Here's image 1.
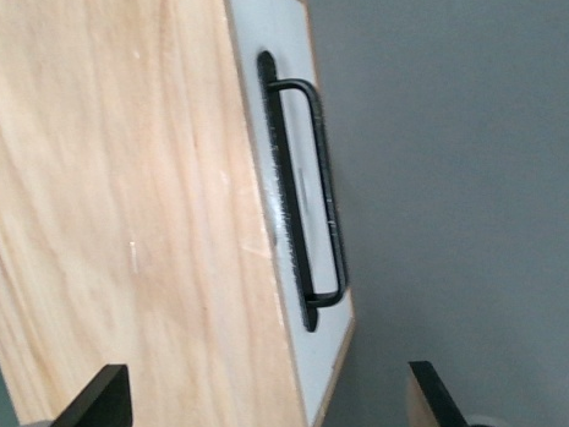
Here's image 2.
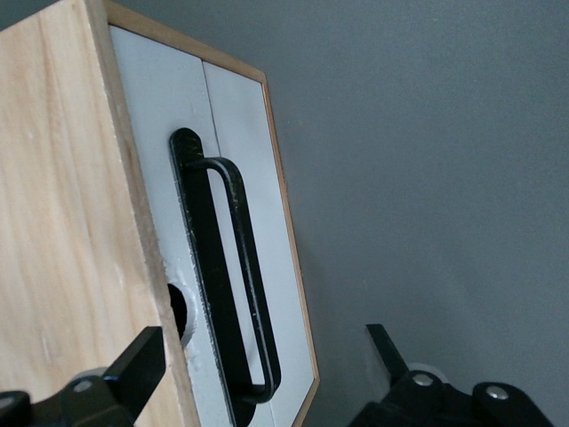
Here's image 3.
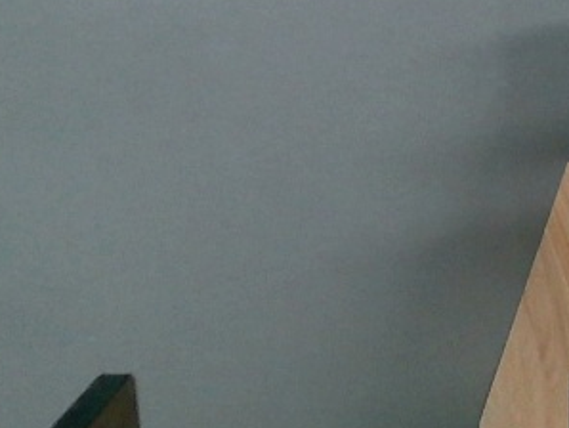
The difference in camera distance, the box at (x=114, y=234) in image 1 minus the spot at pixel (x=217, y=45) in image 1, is 5.5 centimetres.
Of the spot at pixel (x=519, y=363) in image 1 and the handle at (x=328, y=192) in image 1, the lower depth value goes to the handle at (x=328, y=192) in image 1.
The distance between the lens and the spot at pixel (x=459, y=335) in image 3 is 64.5 centimetres.
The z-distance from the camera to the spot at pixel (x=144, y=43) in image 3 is 60.5 centimetres.
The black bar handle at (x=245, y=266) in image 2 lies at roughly 21.4 centimetres from the camera.
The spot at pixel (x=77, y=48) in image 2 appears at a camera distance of 16.8 centimetres.
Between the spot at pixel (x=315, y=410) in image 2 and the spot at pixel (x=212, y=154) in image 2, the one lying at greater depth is the spot at pixel (x=315, y=410) in image 2.
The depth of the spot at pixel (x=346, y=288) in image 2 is 36.4 centimetres.
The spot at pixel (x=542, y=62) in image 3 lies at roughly 55.4 centimetres from the camera.
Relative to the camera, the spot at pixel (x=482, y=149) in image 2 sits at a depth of 29.7 centimetres.
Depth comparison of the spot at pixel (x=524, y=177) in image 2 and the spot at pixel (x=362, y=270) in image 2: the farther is the spot at pixel (x=362, y=270) in image 2.
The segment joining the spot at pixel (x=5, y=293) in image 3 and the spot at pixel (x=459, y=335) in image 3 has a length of 40.1 centimetres.
